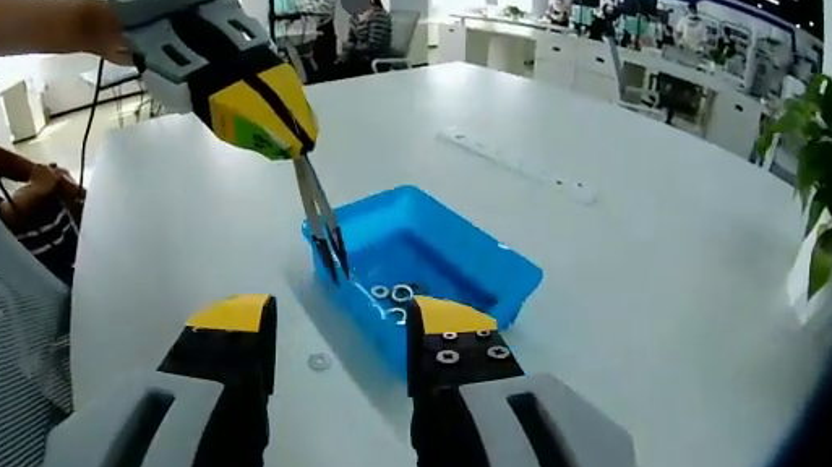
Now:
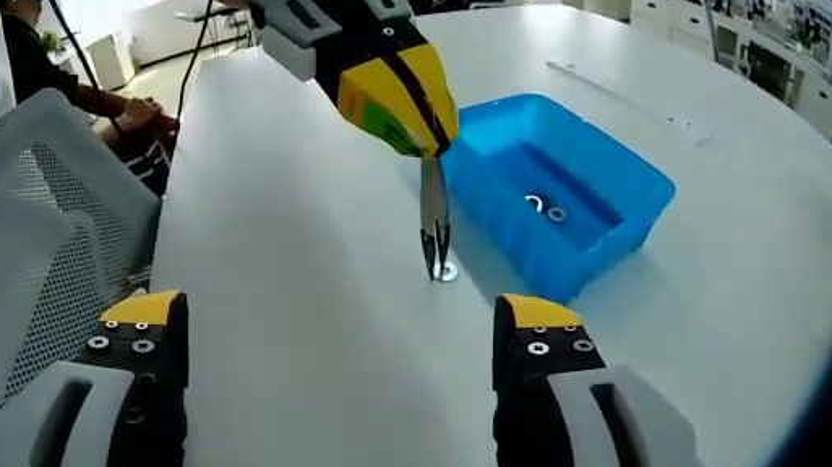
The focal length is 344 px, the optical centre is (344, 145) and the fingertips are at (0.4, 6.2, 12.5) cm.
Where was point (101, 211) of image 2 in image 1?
[20, 301]
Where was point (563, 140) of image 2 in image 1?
[436, 229]
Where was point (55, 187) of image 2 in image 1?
out of view
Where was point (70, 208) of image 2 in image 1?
out of view
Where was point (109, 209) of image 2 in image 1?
[27, 299]
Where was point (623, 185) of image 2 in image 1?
[493, 272]
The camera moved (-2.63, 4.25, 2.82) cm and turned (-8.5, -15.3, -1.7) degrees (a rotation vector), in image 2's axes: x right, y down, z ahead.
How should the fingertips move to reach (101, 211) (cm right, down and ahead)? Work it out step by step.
Same point in image 1: (20, 301)
Lens distortion: too large to triangulate
Depth ≈ 23.7 cm
Right of the camera ≈ -20.8 cm
Down from the camera ≈ 5.7 cm
From the fingertips = (right, down, depth) − fingertips = (-20.8, 5.7, 23.7) − (0.4, 6.2, 12.5) = (-21.2, -0.5, 11.2) cm
Between the fingers? no
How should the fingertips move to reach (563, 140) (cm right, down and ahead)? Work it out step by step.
Same point in image 1: (436, 229)
Lens distortion: too large to triangulate
Depth ≈ 25.5 cm
Right of the camera ≈ 19.1 cm
Down from the camera ≈ -0.4 cm
From the fingertips = (right, down, depth) − fingertips = (19.1, -0.4, 25.5) − (0.4, 6.2, 12.5) = (18.7, -6.6, 13.0) cm
Between the fingers? no
